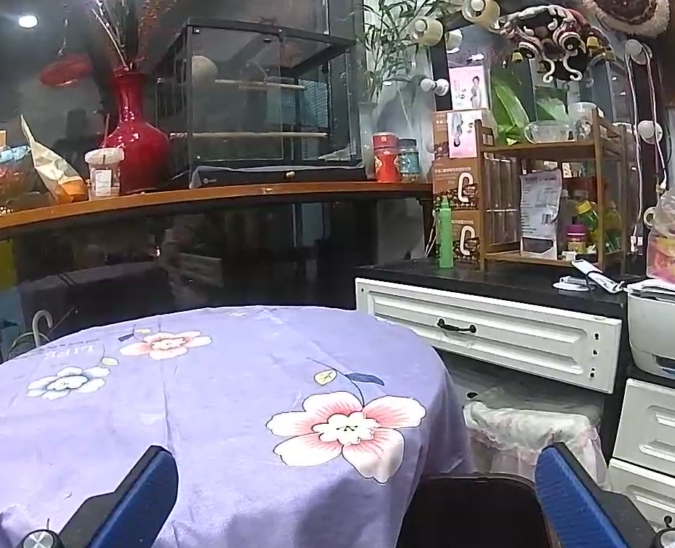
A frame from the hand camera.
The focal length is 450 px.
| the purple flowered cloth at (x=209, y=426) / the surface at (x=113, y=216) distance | 75 cm |
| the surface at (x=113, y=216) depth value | 98 cm |
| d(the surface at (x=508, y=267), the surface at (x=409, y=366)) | 69 cm |
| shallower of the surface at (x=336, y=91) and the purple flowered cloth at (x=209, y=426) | The purple flowered cloth at (x=209, y=426) |
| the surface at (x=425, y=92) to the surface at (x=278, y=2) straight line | 82 cm |
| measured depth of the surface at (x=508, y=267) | 114 cm |
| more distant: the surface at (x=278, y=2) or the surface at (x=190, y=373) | The surface at (x=278, y=2) |
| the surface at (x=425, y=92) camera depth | 151 cm |
